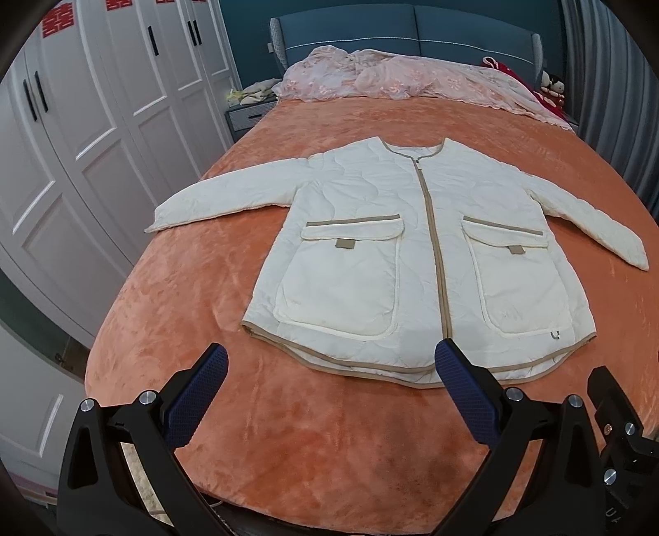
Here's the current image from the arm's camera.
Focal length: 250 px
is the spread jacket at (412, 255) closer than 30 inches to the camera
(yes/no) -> Yes.
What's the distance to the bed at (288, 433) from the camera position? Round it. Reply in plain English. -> Close to 9 inches.
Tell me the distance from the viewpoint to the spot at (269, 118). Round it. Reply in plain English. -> Its depth is about 39 inches.
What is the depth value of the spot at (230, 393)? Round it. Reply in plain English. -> Roughly 11 inches.
